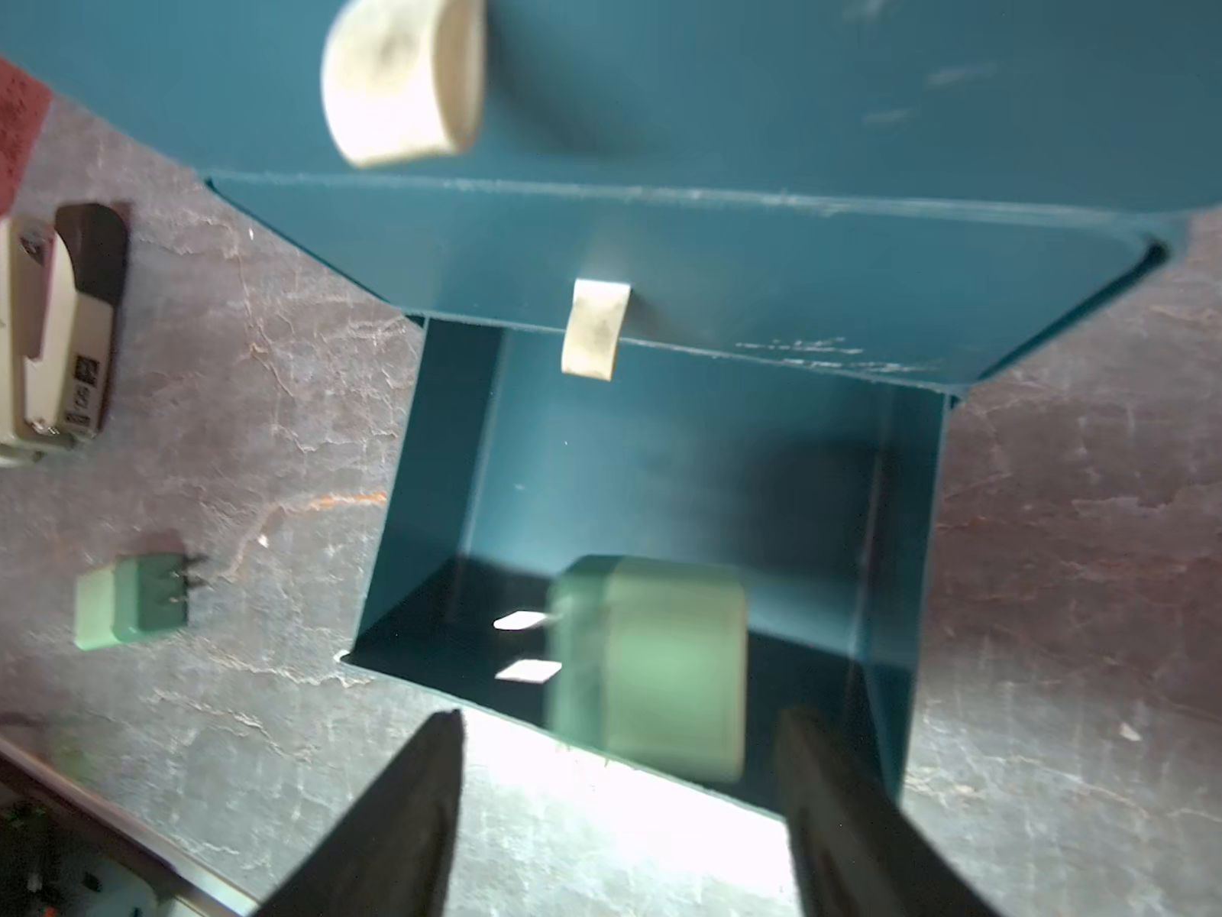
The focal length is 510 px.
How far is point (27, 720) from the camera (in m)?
0.309
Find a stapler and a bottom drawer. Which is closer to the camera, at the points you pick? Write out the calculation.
Stapler: pixel (34, 345), depth ≈ 32.5 cm
Bottom drawer: pixel (762, 469), depth ≈ 21.9 cm
Comparison: 21.9 < 32.5
Closer to the camera: bottom drawer
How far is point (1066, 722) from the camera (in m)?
0.182
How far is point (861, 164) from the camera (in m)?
0.068
